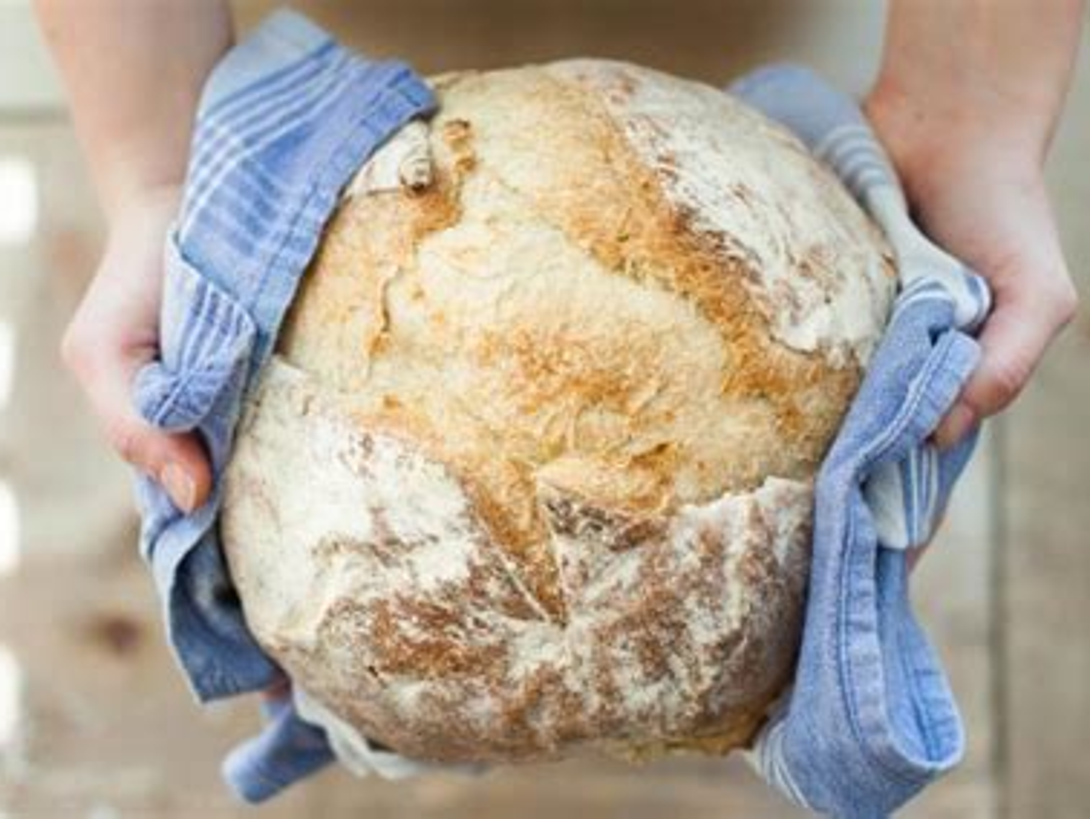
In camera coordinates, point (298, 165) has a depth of 105.6 cm.
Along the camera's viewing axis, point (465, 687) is 103.1 cm out.
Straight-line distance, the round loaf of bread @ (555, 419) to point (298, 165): 13.7 cm.
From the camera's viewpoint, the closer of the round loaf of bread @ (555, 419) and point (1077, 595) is the round loaf of bread @ (555, 419).
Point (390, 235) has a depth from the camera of 102.9 cm.
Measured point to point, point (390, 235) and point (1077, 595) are 57.3 cm apart.
